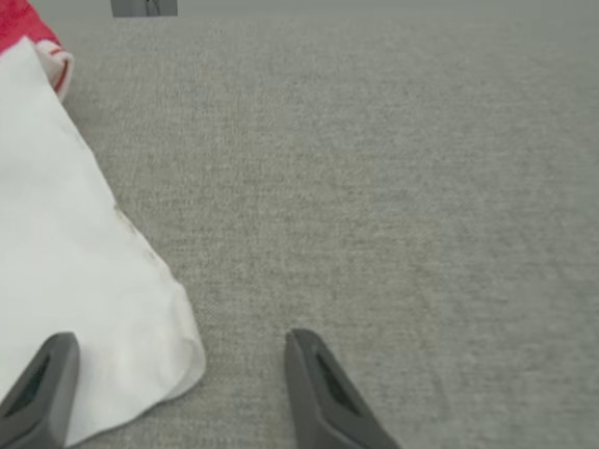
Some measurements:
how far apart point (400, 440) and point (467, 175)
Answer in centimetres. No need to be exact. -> approximately 8 cm
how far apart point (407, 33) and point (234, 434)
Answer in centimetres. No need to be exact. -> approximately 19 cm
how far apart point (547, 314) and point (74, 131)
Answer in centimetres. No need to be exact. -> approximately 12 cm
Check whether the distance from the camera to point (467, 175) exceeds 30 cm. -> no
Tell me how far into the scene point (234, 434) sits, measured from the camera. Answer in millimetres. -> approximately 91 mm
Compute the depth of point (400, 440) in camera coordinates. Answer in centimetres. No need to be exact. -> approximately 10 cm
